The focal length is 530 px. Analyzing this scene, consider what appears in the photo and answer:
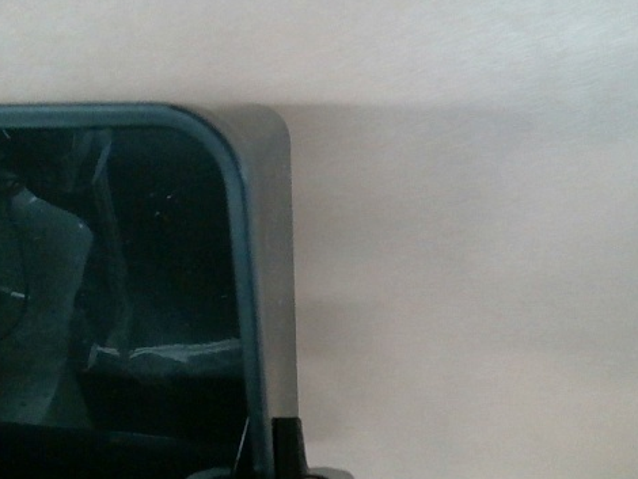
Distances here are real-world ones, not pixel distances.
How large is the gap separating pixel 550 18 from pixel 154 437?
10.32 inches

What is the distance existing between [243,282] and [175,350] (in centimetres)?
15.4

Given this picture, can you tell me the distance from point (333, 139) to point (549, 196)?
3.80 inches

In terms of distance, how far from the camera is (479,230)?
0.234 meters

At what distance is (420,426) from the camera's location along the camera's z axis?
26.5cm

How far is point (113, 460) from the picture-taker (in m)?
0.255

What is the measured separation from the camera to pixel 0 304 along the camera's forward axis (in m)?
0.253

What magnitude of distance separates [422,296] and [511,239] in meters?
0.047

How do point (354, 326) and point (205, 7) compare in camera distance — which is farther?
point (354, 326)

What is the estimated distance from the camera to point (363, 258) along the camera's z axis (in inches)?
9.47

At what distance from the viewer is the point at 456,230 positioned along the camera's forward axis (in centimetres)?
23.5

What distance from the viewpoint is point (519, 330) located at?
248mm

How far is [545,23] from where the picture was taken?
0.686 ft

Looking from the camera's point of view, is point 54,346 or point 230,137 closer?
point 230,137

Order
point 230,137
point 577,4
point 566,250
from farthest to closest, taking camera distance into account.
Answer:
1. point 566,250
2. point 577,4
3. point 230,137

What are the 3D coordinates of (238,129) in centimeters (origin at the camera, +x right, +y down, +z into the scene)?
(-1.7, -2.3, 10.8)

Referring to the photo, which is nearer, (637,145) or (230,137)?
(230,137)

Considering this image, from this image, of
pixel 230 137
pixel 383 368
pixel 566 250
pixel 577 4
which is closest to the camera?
pixel 230 137

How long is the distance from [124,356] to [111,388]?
0.067 ft

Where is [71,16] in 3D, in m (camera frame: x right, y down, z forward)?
(-0.102, -0.091, 0.215)

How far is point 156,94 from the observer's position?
0.222 metres

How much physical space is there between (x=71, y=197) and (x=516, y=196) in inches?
7.69

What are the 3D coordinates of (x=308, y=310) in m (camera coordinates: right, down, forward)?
(-0.005, 0.034, 0.248)
